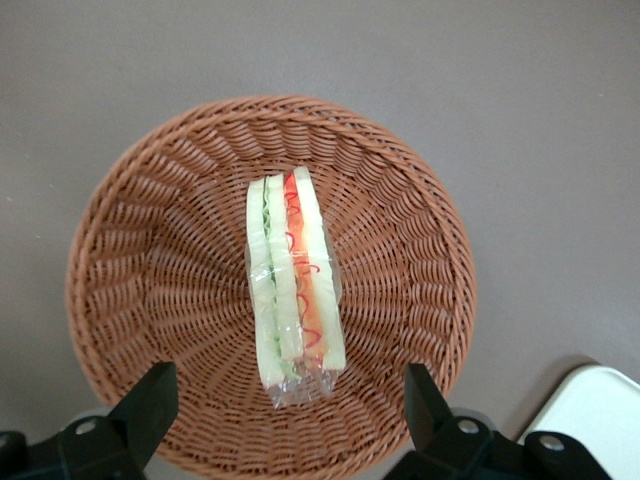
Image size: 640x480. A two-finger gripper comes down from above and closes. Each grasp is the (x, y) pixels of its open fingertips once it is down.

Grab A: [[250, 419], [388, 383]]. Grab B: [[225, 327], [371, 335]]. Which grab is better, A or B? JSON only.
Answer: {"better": "B", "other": "slips"}

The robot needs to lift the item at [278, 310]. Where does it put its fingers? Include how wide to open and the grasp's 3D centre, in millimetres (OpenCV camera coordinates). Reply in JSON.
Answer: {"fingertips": [[232, 291], [353, 261]], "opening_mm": 75, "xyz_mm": [-18, 19, 235]}

